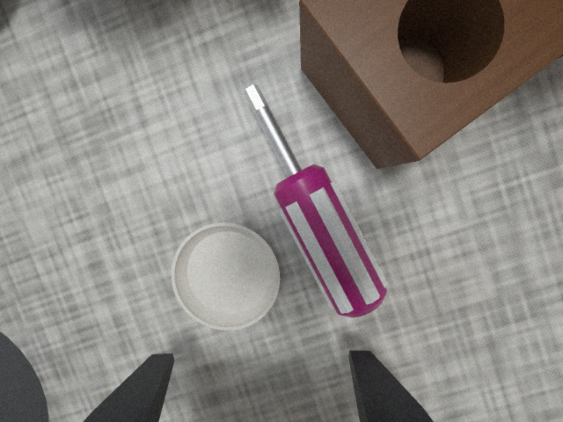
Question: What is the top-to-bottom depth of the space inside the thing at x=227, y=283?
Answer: 0.7 cm

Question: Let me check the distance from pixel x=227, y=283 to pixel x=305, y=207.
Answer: 5.8 cm

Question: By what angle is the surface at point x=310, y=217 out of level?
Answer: 10 deg

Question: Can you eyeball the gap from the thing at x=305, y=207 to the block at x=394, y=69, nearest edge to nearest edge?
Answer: 1.9 cm

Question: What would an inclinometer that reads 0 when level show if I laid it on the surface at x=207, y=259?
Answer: 0 deg

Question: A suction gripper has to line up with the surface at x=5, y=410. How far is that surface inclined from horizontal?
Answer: 90 deg

